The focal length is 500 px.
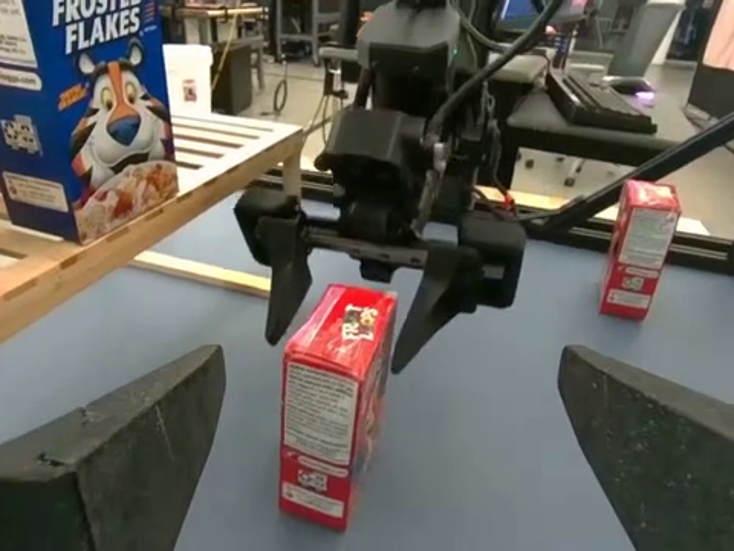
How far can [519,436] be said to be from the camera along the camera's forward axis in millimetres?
365

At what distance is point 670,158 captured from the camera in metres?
0.57

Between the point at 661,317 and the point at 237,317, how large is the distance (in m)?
0.43

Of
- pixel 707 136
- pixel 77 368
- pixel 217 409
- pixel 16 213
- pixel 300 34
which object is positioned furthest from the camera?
pixel 300 34

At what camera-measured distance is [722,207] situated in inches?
110.55

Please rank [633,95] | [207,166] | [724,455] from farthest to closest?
[633,95], [207,166], [724,455]

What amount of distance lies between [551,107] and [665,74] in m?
4.80

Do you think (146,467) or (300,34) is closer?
(146,467)

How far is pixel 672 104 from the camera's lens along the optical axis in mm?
1265

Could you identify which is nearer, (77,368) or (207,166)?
(207,166)

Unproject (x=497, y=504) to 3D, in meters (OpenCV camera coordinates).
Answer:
(0.082, 0.144, 0.313)

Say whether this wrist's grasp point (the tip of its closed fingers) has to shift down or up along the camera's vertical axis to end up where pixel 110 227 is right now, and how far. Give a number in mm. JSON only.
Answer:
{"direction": "up", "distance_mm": 43}

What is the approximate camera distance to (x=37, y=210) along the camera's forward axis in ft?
0.69

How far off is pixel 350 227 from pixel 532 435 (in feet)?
0.67

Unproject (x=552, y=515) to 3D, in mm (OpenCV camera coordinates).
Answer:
(116, 149, 310)

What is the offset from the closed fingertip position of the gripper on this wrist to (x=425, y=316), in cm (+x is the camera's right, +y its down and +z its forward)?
(2.6, 0.2, 16.4)

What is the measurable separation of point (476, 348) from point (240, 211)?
0.814 feet

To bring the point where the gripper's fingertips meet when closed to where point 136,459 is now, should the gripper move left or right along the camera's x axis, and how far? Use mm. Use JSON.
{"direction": "left", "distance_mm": 39}

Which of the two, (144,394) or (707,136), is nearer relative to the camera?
(144,394)

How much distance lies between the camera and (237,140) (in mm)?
374

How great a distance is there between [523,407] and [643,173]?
13.65 inches

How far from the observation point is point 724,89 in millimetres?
4590

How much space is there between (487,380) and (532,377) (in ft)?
0.13

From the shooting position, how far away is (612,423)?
90mm

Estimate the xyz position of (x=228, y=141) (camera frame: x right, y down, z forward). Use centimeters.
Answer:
(-10.4, -10.0, 36.8)

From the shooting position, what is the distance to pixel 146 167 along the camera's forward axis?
0.787ft

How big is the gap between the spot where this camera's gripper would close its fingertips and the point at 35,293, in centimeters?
16.3
